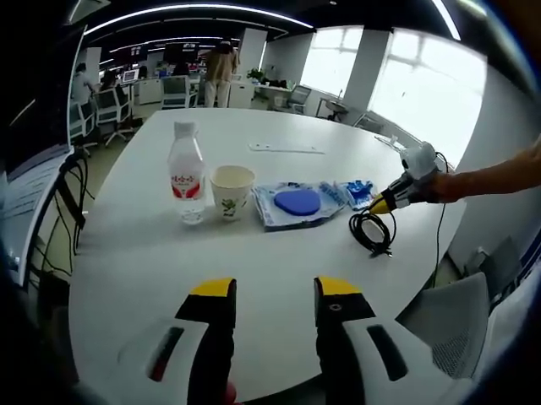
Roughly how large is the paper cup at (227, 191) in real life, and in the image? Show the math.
Real size ≈ 8.9 cm
Opposite edges: (220, 215), (236, 166)
Apparent size = √((236 - 220)² + (215 - 166)²) = 52 px
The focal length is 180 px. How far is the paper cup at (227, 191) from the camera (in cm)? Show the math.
Depth = focal length · real size / apparent size = 180 · 8.9 / 52 = 30.8 cm
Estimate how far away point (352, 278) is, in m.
0.26
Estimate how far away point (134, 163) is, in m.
0.38
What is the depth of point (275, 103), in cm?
313.1
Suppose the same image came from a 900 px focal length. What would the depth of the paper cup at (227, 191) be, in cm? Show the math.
Depth = focal length · real size / apparent size = 900 · 8.9 / 52 = 154.0 cm
